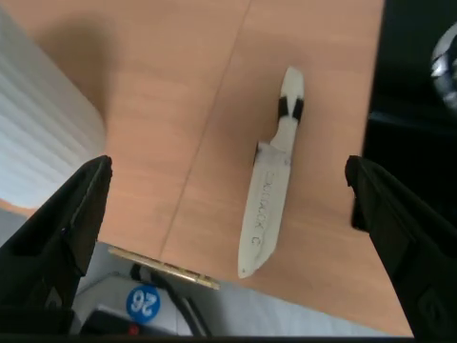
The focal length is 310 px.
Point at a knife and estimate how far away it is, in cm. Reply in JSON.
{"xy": [272, 181], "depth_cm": 37.2}
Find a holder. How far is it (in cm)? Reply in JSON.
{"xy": [0, 124], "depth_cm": 26.8}
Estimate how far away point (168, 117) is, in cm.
43.1
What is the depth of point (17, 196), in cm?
36.2
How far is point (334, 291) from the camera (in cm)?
33.7
